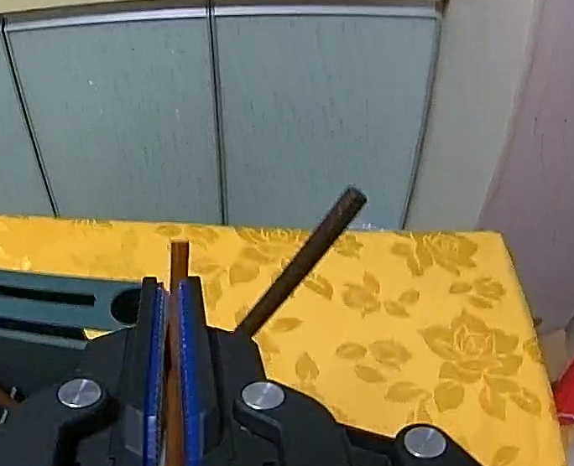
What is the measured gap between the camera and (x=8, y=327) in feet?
0.618

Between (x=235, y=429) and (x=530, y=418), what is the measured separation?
1.106 ft

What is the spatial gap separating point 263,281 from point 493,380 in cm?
20.4

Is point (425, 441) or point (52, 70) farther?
point (52, 70)

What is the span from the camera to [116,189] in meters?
1.004

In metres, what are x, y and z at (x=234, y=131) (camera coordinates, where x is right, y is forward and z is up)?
(-0.094, 0.923, 0.185)

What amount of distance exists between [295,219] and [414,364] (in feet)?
2.371

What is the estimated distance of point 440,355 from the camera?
0.378 metres

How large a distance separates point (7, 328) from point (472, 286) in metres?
0.365

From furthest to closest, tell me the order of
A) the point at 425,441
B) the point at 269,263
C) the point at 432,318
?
1. the point at 269,263
2. the point at 432,318
3. the point at 425,441

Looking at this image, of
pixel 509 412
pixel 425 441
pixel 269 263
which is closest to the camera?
pixel 425 441

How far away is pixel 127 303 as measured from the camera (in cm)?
20.4

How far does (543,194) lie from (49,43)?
83.6 cm

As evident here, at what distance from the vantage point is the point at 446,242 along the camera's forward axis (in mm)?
463

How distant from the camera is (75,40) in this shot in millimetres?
771

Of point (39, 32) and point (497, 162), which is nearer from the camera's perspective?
point (497, 162)

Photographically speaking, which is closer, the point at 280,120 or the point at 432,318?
the point at 432,318

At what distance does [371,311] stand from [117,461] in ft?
1.152

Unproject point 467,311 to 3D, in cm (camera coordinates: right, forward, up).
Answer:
(15.1, 40.8, -6.6)

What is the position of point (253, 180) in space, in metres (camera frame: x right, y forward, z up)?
(-0.064, 1.004, 0.102)

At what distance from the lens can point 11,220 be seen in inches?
17.82

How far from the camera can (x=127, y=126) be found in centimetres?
90.0

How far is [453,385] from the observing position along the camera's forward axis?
1.176 feet
